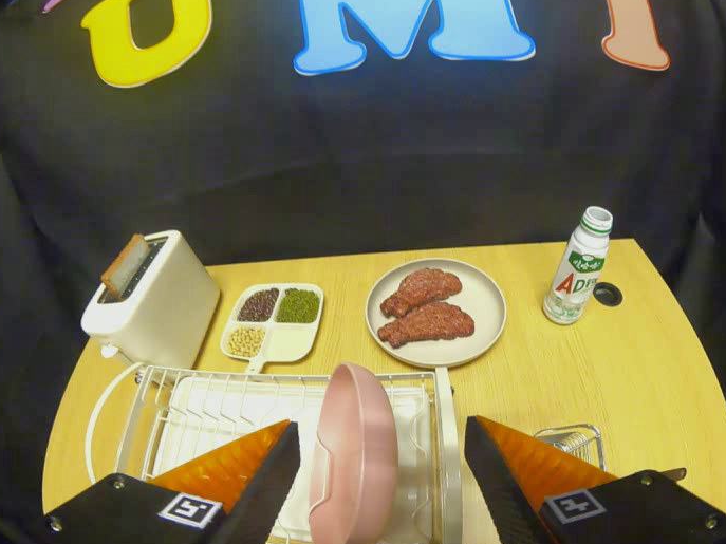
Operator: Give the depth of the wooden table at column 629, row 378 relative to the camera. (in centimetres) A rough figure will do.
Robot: About 34cm
